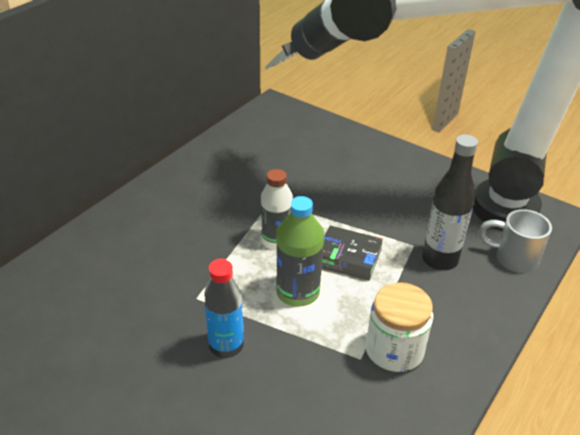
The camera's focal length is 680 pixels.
Please compare the box at x=351, y=252 and the jar at x=399, y=326 and say which is nearer to the camera. Answer in a sentence.
Depth-wise, of the box at x=351, y=252 and the jar at x=399, y=326, the nearer is the jar.
How far would I have to move to get from the box at x=351, y=252 to the jar at x=399, y=326 in a straight line? A rough figure will do. Answer in a sentence.
The actual distance between the box at x=351, y=252 and the jar at x=399, y=326 is close to 222 millimetres.
Find the depth of the bottle at x=299, y=255. A rough figure will do. Answer in a sentence.
The distance between the camera and the bottle at x=299, y=255 comes out to 951 millimetres.
From the camera, how far is the spot at pixel x=566, y=208? A rough figure will do. Answer in a sentence.
The estimated depth of the spot at pixel x=566, y=208 from the camera is 1211 millimetres.
I want to know how far the spot at pixel x=546, y=239 is from the camera. A rough figure will do. Answer in a sentence.
Along the camera's viewing axis, the spot at pixel x=546, y=239 is 1049 millimetres out.
